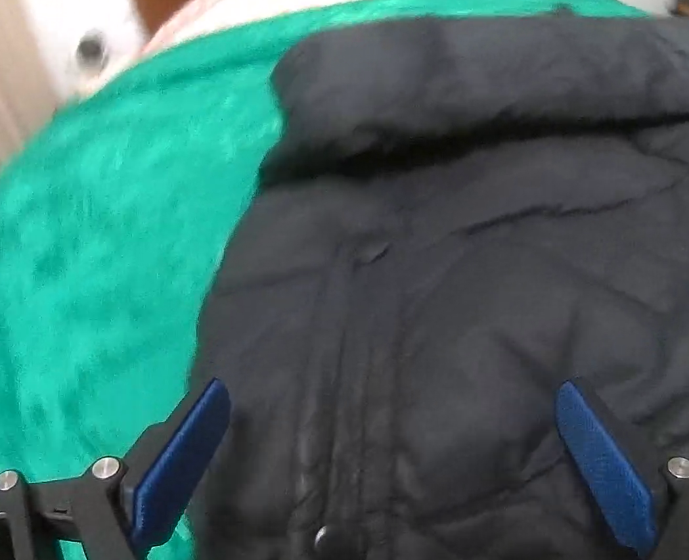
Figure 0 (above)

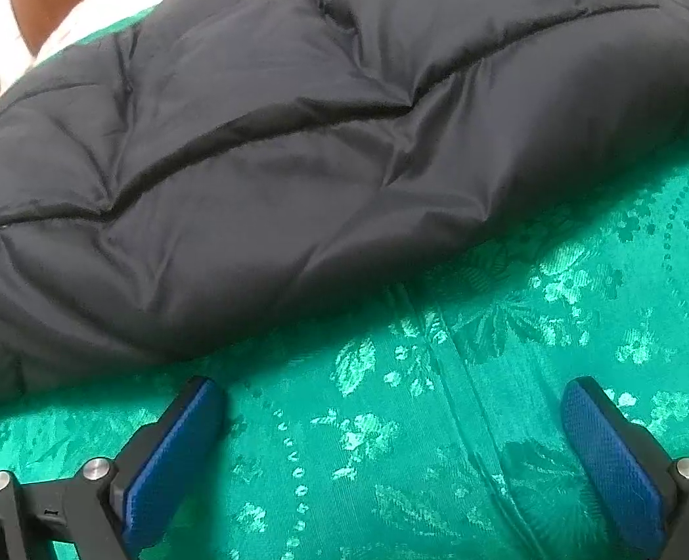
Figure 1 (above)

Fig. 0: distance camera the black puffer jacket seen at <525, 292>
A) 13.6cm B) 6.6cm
A) 13.6cm
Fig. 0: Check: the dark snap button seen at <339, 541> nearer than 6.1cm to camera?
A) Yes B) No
B) No
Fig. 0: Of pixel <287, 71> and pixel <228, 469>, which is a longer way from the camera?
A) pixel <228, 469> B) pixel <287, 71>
B) pixel <287, 71>
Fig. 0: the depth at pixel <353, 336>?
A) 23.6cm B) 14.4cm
B) 14.4cm
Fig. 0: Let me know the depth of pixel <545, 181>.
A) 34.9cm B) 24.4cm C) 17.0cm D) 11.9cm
C) 17.0cm
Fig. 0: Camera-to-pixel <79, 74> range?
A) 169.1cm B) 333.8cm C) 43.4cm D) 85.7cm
A) 169.1cm
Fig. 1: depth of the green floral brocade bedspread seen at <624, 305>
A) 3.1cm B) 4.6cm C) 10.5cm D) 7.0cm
C) 10.5cm
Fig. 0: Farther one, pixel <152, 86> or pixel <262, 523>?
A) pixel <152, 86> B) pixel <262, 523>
A) pixel <152, 86>
